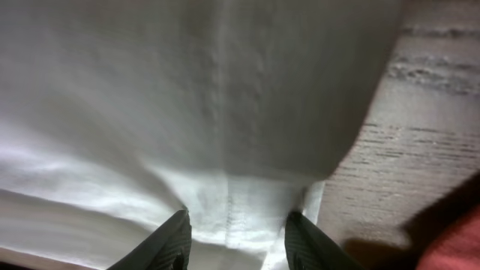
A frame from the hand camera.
**Give the straight-line distance between the red-orange garment at column 452, row 253 and the tool tip. In centimeters, please.**
Roughly 6.9 cm

**Under 4 cm from my fingertips to the cloth at column 187, row 102? (yes/no)**
No

